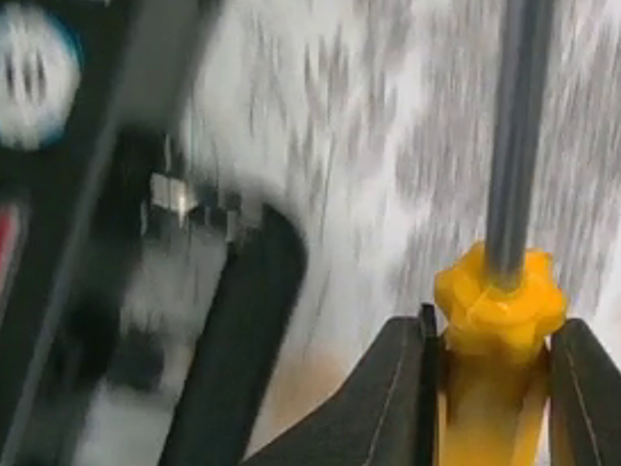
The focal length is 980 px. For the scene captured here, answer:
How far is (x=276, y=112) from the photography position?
34.9cm

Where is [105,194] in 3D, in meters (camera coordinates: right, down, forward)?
(-0.061, -0.012, 0.321)

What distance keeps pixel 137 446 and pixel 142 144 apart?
10.6 centimetres

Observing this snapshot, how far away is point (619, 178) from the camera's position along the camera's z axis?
1.031ft

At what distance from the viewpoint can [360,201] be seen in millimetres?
343

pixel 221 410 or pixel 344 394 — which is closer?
pixel 344 394

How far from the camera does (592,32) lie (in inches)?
12.33

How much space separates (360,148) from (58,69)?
0.10 metres

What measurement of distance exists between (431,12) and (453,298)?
0.698 ft

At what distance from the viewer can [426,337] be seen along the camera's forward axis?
0.434 feet

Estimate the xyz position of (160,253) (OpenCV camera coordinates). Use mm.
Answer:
(-47, 6, 338)

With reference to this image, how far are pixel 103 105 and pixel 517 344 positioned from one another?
21.1cm

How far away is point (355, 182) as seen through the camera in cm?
34.2

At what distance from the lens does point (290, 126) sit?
348 millimetres

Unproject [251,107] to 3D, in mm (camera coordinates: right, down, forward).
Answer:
(-19, -44, 352)

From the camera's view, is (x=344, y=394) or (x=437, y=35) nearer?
(x=344, y=394)

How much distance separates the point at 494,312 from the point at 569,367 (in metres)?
0.02

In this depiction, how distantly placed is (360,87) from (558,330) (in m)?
0.22

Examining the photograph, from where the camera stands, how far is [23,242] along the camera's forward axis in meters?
0.32

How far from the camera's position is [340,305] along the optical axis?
0.35m

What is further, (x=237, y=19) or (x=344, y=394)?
(x=237, y=19)
